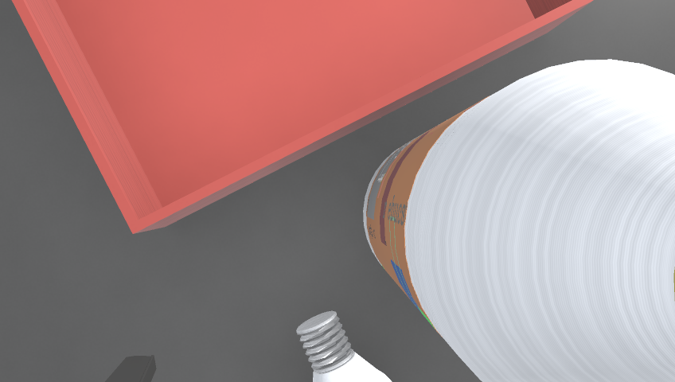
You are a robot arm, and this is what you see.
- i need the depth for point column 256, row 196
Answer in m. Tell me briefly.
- About 0.207 m from the camera.
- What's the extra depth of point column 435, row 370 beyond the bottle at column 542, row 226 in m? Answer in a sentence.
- Point column 435, row 370 sits 0.140 m further back.
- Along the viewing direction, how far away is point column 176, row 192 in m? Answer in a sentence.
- It's 0.203 m away.
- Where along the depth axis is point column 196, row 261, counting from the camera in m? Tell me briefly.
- 0.206 m from the camera.
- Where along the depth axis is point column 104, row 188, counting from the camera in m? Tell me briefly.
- Maybe 0.205 m.
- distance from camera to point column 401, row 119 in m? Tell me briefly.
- Maybe 0.209 m.
